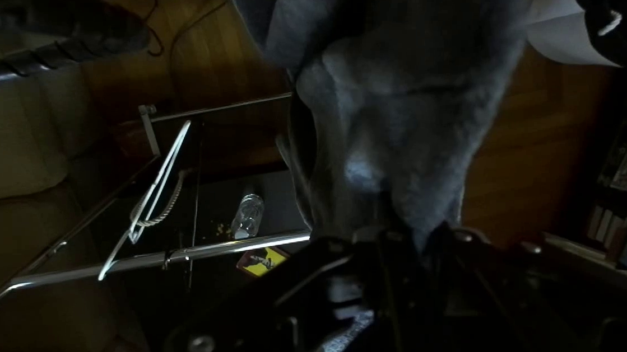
range to the robe at pixel column 410, row 110: 14 cm
camera proximity pixel column 184, row 347 vs pixel column 244, row 91: Pixel column 184, row 347
pixel column 148, row 97 depth from viewpoint: 142 cm
farther from viewpoint pixel column 4, row 204 vs pixel column 212, row 113: Pixel column 212, row 113
pixel column 40, row 152 vs pixel column 92, row 104 nearer: Pixel column 40, row 152
dist pixel column 148, row 97 to the robe at pixel column 410, row 110: 143 cm
